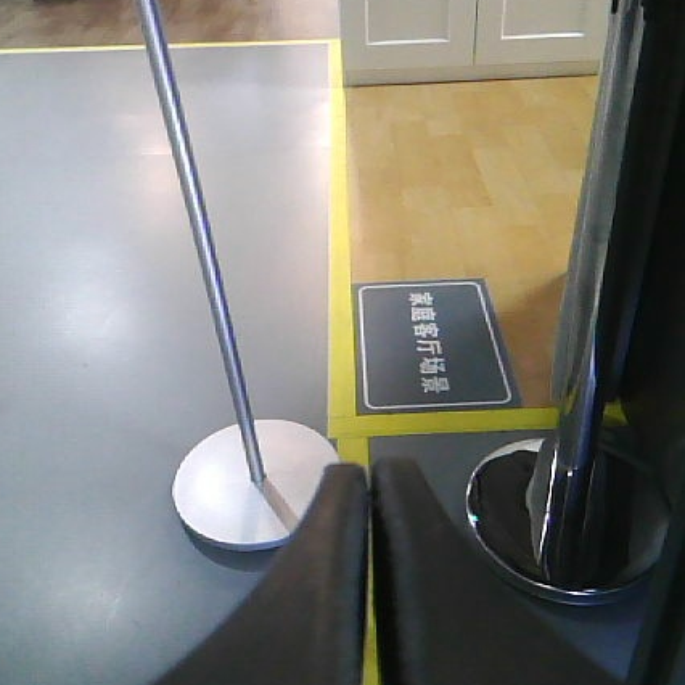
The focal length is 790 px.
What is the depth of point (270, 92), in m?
2.894
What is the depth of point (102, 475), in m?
1.375
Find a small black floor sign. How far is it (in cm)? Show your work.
Location: (430, 344)
Edges: (358, 348), (503, 342)
Size in the image = √((503 − 358)² + (348 − 342)²) = 145 px
Real size ≈ 29.8 cm
Depth = focal length × real size ÷ size in the image = 790 × 29.8 ÷ 145 = 162.4 cm
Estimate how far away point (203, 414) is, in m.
1.489
